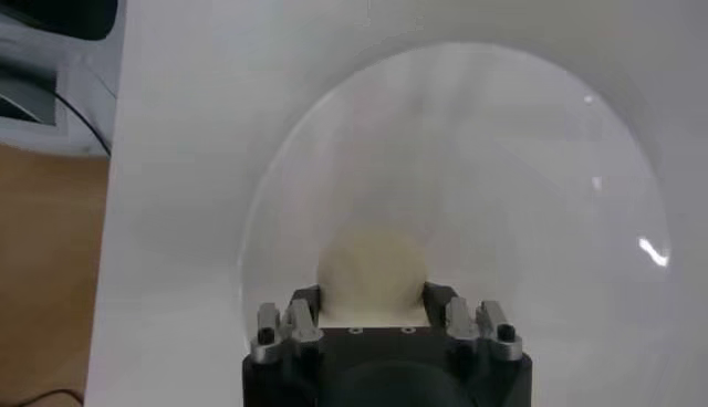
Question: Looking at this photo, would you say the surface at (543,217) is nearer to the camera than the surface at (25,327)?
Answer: Yes.

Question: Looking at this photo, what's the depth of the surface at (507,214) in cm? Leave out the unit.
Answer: 27.1

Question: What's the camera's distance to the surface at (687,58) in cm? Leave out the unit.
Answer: 29.7

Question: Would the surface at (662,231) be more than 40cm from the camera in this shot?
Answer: No.

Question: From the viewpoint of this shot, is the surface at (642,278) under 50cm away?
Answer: Yes.

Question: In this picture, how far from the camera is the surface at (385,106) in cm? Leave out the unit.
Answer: 23.8

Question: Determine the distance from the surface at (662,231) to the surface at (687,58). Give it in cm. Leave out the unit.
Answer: 15.0

